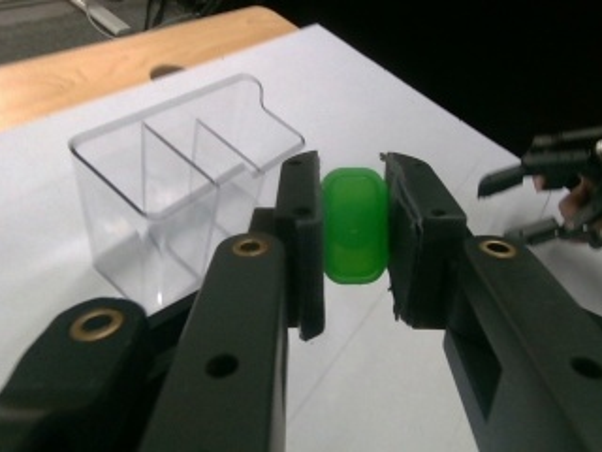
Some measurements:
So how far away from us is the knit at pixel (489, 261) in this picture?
No knit in view, so I can't say.
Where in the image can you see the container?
(172, 189)
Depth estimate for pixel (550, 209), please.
Estimated at 468 millimetres.
